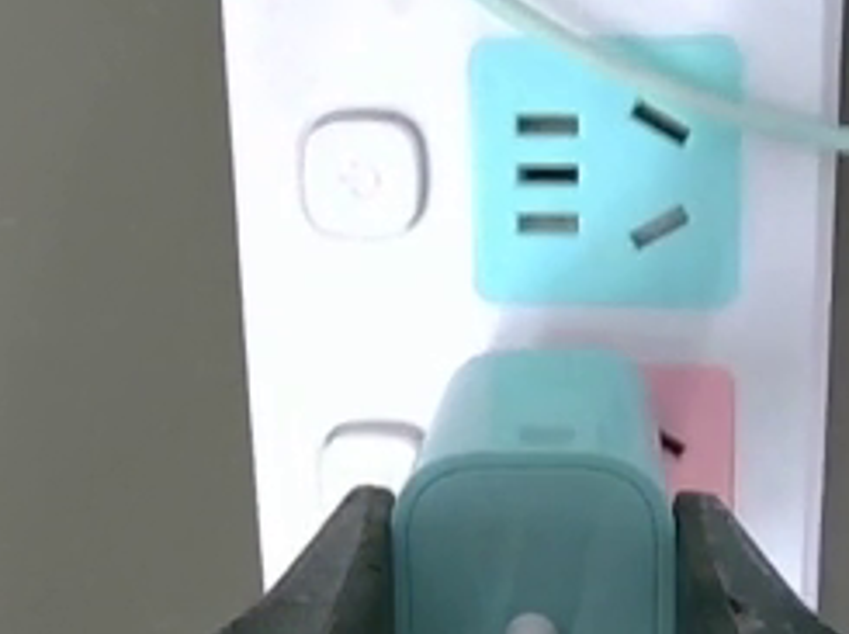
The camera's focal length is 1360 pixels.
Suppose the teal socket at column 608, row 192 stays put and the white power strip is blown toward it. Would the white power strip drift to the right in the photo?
yes

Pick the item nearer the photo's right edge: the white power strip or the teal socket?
the teal socket

